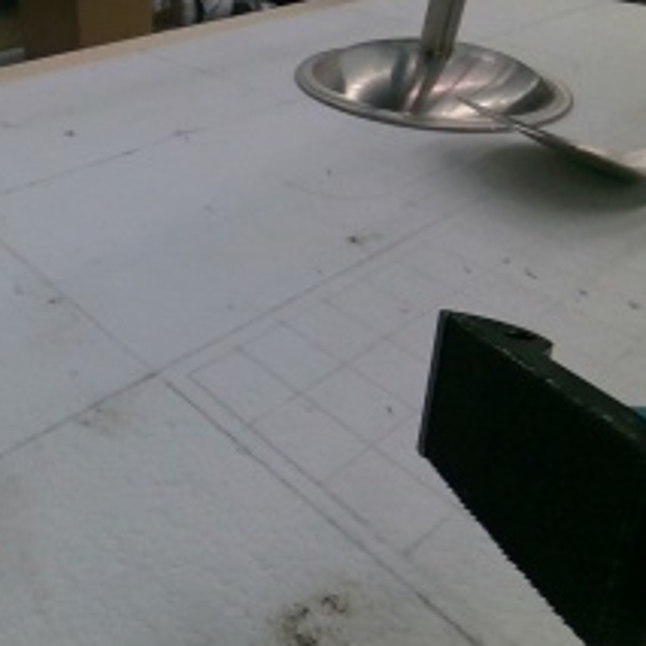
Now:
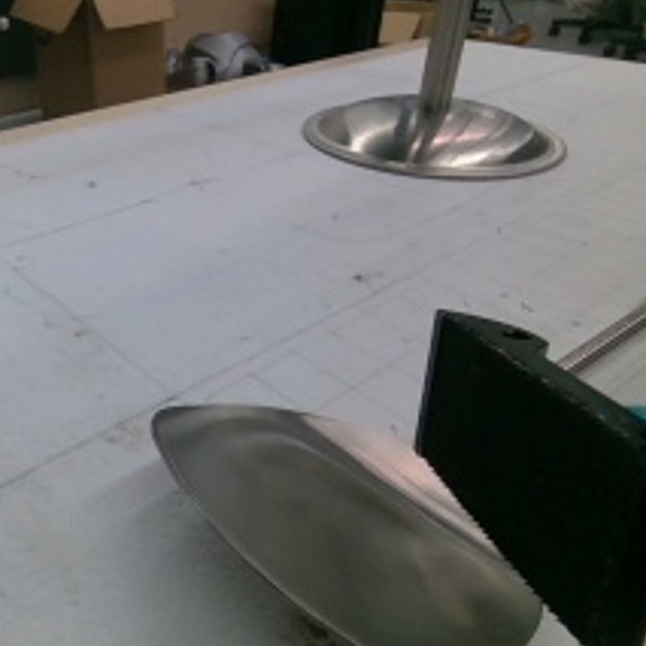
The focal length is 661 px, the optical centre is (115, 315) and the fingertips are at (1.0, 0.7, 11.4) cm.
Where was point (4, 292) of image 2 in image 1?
out of view
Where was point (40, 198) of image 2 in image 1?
[15, 148]
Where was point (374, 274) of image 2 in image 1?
[370, 236]
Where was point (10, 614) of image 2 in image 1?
out of view
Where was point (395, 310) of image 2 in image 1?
[393, 277]
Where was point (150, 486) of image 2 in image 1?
[126, 477]
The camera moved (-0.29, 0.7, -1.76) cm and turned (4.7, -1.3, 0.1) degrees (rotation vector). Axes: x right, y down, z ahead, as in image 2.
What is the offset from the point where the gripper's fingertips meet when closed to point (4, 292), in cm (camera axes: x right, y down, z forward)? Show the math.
Match in image 1: out of view, so can't triangulate
Depth by eye ~ 26.2 cm
Right of the camera = (x - centre x) * depth / focal length = (4 - 115) * 26.2 / 661 = -4.4 cm
Down from the camera = (y - centre y) * depth / focal length = (292 - 315) * 26.2 / 661 = -0.9 cm
Offset = (right, down, depth) - fingertips = (-4.4, -0.9, 26.2) - (1.0, 0.7, 11.4) = (-5.4, -1.6, 14.8) cm
Is that point where the fingertips would close? no
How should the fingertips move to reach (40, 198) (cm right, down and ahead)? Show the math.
Match in image 1: (15, 148)
Lens distortion: small
With the camera's turn undone = (15, 148) rotated by (-4.7, 1.3, -0.1) degrees = (32, 205)
Shift in x = 32 - 40 = -8 px, too small to triangulate
Depth by eye ~ 34.0 cm
Right of the camera = (x - centre x) * depth / focal length = (40 - 115) * 34.0 / 661 = -3.9 cm
Down from the camera = (y - centre y) * depth / focal length = (198 - 315) * 34.0 / 661 = -6.0 cm
Offset = (right, down, depth) - fingertips = (-3.9, -6.0, 34.0) - (1.0, 0.7, 11.4) = (-4.9, -6.7, 22.6) cm
Is that point where the fingertips would close? no
